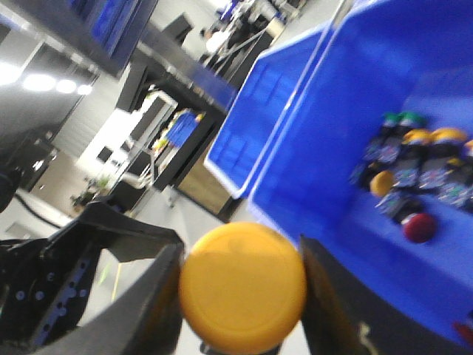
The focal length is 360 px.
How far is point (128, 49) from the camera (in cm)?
89.8
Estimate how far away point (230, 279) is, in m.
0.106
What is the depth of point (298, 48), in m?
0.746
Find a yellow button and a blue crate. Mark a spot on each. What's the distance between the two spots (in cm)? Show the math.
Yellow button: pixel (242, 282), depth ~ 10.5 cm
Blue crate: pixel (237, 155), depth ~ 101.8 cm
Gap across the image ~ 7.3 cm
Depth gap = 101.8 - 10.5 = 91.3 cm
Distance = sqrt(gap across the image**2 + depth gap**2) = sqrt(7.3**2 + 91.3**2) = 91.6 cm
